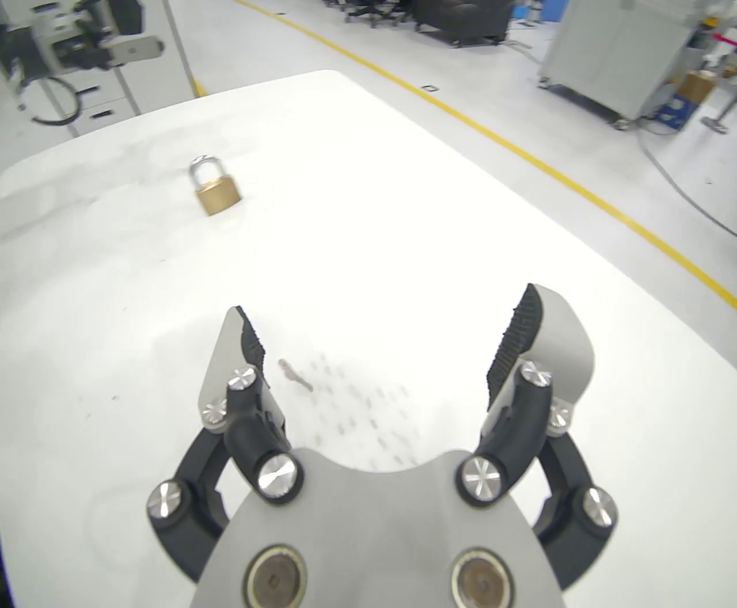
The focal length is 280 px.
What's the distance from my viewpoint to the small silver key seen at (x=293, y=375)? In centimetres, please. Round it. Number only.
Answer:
22
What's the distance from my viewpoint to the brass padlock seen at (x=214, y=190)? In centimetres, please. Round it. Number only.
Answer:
31
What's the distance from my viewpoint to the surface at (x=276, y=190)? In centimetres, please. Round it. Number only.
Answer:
35
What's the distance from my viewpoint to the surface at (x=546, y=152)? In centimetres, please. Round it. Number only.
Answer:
193
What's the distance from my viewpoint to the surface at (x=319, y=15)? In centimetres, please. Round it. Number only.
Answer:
381
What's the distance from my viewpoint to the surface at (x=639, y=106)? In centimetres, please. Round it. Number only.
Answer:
211
